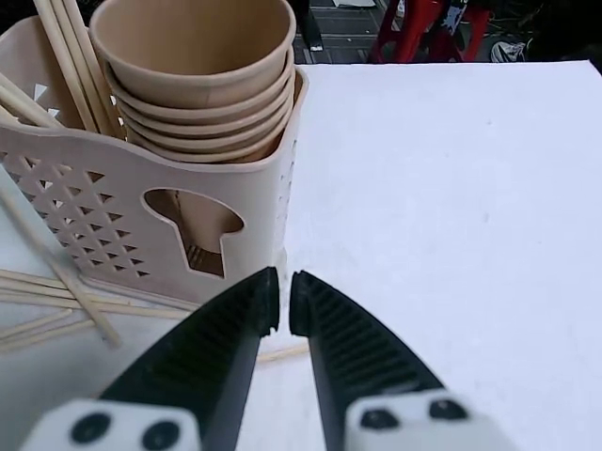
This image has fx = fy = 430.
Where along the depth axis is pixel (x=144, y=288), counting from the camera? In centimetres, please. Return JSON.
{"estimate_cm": 28.7}
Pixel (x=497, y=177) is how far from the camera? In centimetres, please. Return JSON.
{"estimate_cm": 38.4}
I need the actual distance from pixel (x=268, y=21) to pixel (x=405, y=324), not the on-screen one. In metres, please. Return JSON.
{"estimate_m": 0.215}
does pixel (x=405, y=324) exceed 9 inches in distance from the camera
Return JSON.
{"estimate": true}
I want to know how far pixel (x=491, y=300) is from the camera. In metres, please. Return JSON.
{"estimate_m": 0.312}
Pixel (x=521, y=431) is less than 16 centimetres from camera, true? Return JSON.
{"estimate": false}
